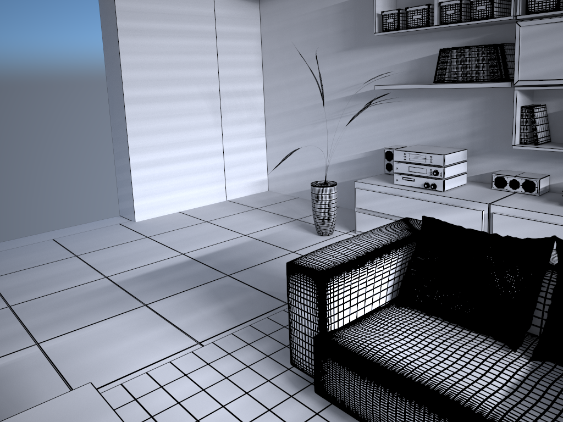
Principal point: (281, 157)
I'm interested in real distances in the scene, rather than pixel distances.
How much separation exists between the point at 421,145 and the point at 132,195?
8.86 feet

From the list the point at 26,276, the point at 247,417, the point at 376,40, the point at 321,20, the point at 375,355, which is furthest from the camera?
the point at 321,20

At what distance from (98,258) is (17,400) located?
1.71 meters

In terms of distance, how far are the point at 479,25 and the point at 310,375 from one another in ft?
8.79

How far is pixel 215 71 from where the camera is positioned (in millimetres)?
5116

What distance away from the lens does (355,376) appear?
5.65 feet

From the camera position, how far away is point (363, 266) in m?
2.04

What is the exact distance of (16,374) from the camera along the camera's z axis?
7.40ft

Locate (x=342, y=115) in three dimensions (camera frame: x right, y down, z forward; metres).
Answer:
(0.60, -0.40, 4.72)

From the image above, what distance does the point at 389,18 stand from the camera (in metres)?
3.83

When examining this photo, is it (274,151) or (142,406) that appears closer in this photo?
(142,406)

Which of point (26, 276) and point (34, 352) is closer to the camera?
point (34, 352)

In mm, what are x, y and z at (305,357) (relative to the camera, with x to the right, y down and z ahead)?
(100, 837, 2017)

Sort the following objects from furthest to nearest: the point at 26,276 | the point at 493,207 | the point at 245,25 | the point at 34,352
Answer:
the point at 245,25, the point at 26,276, the point at 493,207, the point at 34,352

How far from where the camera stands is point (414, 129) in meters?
4.13

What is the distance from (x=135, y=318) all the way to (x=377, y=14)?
2890 millimetres

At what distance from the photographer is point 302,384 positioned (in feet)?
6.85

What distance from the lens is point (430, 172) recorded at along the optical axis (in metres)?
3.53

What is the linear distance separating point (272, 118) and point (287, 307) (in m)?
3.02

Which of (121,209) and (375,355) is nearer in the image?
(375,355)

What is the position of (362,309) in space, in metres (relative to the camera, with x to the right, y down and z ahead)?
(0.34, 0.65, 2.06)

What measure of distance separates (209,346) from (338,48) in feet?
10.2

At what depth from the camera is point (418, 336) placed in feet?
6.16
